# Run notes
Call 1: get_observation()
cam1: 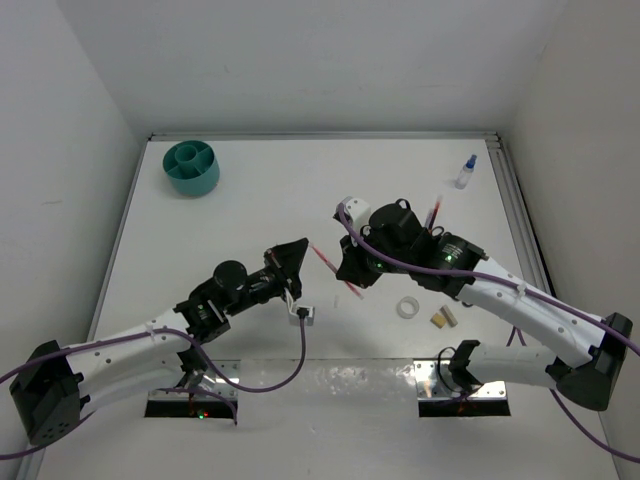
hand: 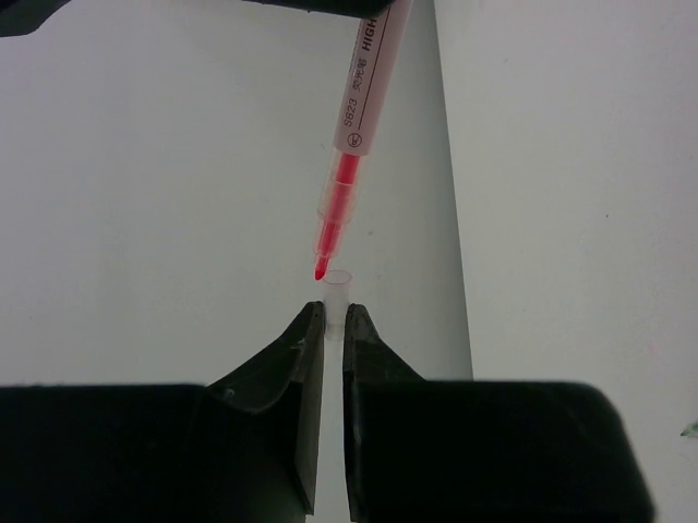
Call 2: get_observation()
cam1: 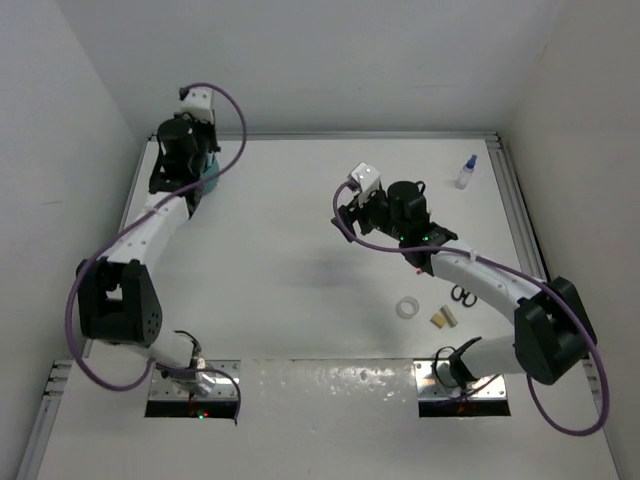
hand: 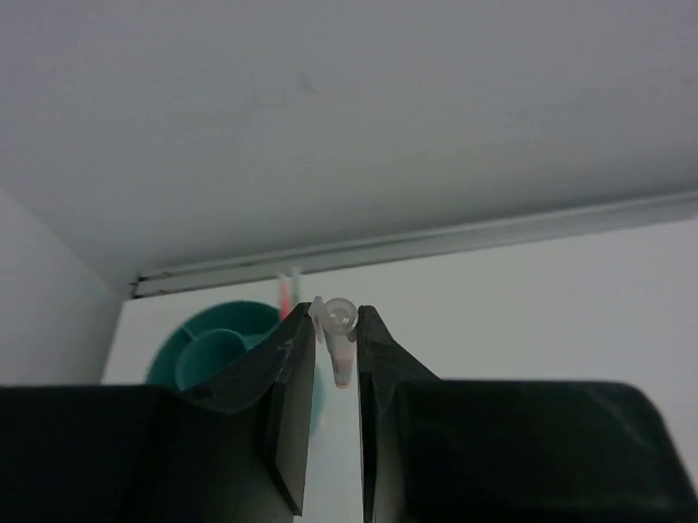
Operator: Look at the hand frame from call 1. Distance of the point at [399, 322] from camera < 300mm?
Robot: no
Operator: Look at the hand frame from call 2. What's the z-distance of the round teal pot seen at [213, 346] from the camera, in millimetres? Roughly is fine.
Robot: By my estimate, the round teal pot seen at [213, 346] is 373mm from the camera.
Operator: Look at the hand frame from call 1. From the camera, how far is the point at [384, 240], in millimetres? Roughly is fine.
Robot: Measured from the camera, the point at [384, 240] is 744mm away.
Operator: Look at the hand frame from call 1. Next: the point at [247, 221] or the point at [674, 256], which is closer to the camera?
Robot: Depth-wise, of the point at [247, 221] and the point at [674, 256], the nearer is the point at [674, 256].
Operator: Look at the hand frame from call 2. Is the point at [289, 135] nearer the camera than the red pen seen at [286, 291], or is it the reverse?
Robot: Of the point at [289, 135] and the red pen seen at [286, 291], the one in front from the camera's view is the red pen seen at [286, 291].
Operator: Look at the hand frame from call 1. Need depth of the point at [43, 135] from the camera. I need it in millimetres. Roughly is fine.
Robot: The distance between the lens and the point at [43, 135] is 689mm.
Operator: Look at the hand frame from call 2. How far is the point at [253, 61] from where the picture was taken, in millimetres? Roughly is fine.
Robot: From where the picture was taken, the point at [253, 61] is about 391mm away.
